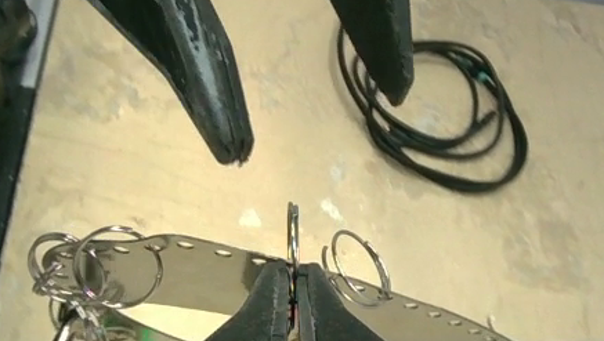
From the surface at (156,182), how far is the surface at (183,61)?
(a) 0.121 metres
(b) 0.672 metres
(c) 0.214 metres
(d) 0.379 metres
d
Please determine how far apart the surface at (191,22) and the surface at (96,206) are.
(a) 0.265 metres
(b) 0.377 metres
b
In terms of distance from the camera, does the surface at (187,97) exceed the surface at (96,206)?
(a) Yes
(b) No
b
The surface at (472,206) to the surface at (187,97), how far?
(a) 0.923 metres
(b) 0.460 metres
b
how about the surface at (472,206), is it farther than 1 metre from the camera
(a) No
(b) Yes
a
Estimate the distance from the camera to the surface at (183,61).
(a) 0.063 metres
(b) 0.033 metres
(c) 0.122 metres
c
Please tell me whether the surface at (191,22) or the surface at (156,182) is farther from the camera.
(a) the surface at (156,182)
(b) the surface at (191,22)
a
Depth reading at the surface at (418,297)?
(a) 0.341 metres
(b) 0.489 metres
b
